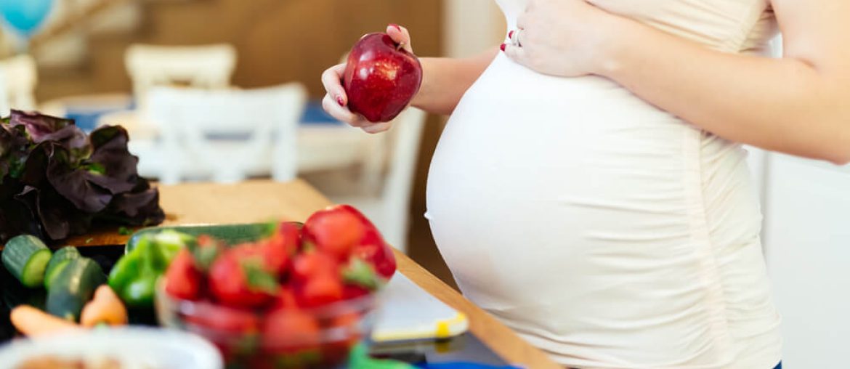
(1) From the camera's point of view, is the red apple or the orange carrot at column 39, row 322 farther away? Tell me briefly.
Solution: The red apple is further.
(2) In the real world, how wide is the red apple? Tell me briefly.
Solution: Close to 0.08 meters.
(3) What's the depth to the green bell pepper? Tell me briefly.
Solution: It's roughly 1.29 meters from the lens.
(4) how far apart the red apple at column 381, row 78 and the green bell pepper at column 141, row 271
Tell me briefly.
Solution: Straight line: 0.38 meters.
